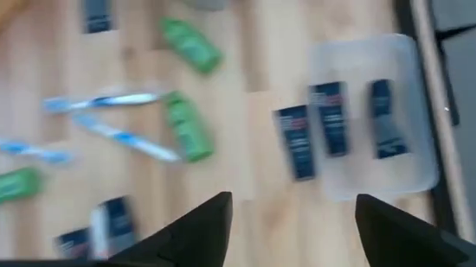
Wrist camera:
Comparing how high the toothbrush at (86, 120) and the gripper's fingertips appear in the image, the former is higher.
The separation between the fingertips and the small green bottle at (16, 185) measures 44 cm.
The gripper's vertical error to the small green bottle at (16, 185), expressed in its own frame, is 11 cm down.
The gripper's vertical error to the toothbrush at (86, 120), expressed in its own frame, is 4 cm down.
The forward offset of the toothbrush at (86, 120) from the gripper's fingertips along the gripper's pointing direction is 30 cm.
